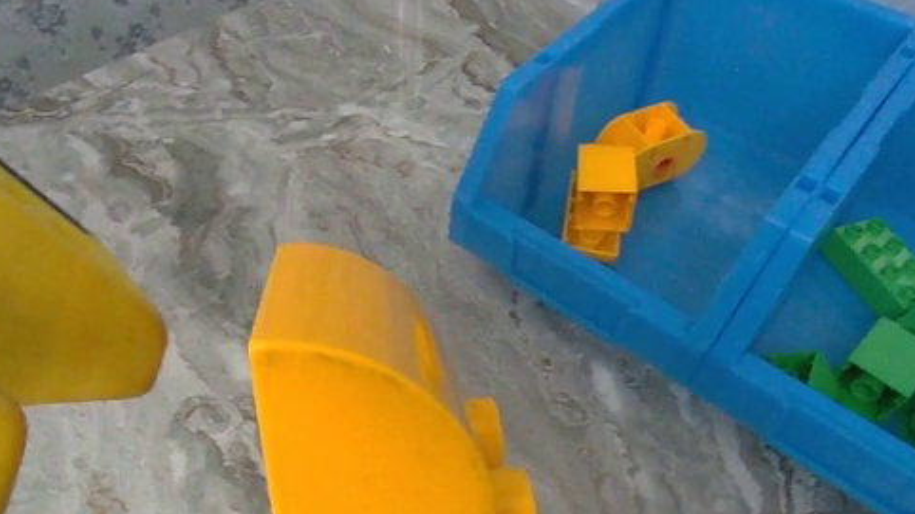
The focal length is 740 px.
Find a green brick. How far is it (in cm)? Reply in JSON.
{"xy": [866, 251], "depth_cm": 42.1}
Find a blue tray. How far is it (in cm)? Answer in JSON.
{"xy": [718, 19], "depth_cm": 47.0}
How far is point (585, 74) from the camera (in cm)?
42.2
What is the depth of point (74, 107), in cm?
53.1
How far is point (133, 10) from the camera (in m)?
0.610
